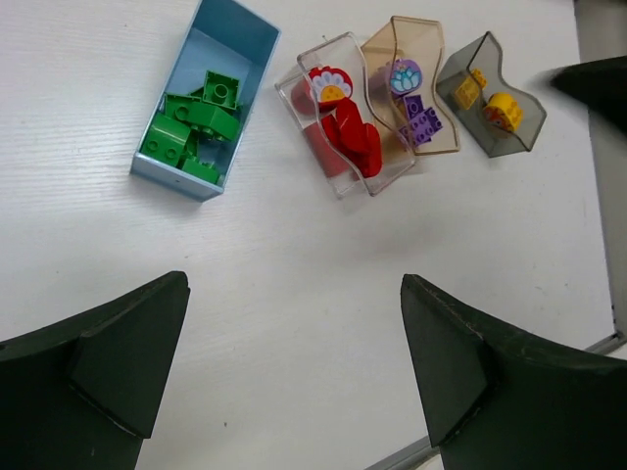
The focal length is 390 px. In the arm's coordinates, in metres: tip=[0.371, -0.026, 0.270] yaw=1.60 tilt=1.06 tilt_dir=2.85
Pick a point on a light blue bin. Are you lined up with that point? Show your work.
Light blue bin: pixel (229, 41)
Where the gripper would land if lowered vertically: (173, 277)
Gap right in the image ≈ 0.042 m
Gap up in the image ≈ 0.240 m
Image right, in the arm's axes = (cos(yaw), sin(yaw)) = (cos(1.60), sin(1.60)) = (-0.029, 1.000)
Image up, in the arm's axes = (-sin(yaw), cos(yaw)) = (-1.000, -0.029)
Move = gap right * image right + gap up * image up = 0.042 * (-0.029, 1.000) + 0.240 * (-1.000, -0.029) = (-0.241, 0.035) m
New position = tip + move = (0.371, -0.026) + (-0.241, 0.035) = (0.130, 0.009) m
Length of the move = sqrt((-0.241)^2 + 0.035^2) = 0.244 m
Lined up (within 0.02 m)? 0.244 >= 0.02, so no
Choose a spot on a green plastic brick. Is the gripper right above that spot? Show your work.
Green plastic brick: pixel (168, 134)
Where the gripper would land if lowered vertically: (173, 277)
Gap right in the image ≈ -0.016 m
Gap up in the image ≈ 0.125 m
Image right, in the arm's axes = (cos(yaw), sin(yaw)) = (cos(1.60), sin(1.60)) = (-0.029, 1.000)
Image up, in the arm's axes = (-sin(yaw), cos(yaw)) = (-1.000, -0.029)
Move = gap right * image right + gap up * image up = -0.016 * (-0.029, 1.000) + 0.125 * (-1.000, -0.029) = (-0.125, -0.020) m
New position = tip + move = (0.371, -0.026) + (-0.125, -0.020) = (0.246, -0.046) m
Length of the move = sqrt((-0.125)^2 + (-0.020)^2) = 0.127 m
Lined up (within 0.02 m)? 0.127 >= 0.02, so no
